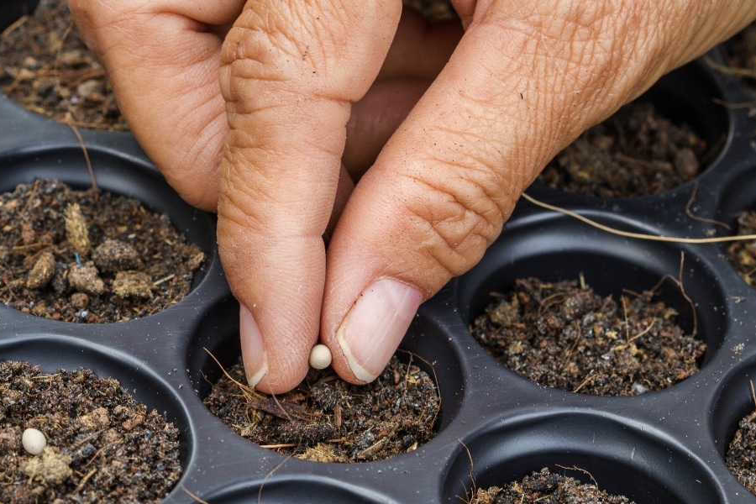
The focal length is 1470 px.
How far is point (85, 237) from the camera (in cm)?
25.9
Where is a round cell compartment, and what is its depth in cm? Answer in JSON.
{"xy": [412, 342], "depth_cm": 25.1}
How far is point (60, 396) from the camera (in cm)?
23.4
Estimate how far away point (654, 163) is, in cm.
28.6
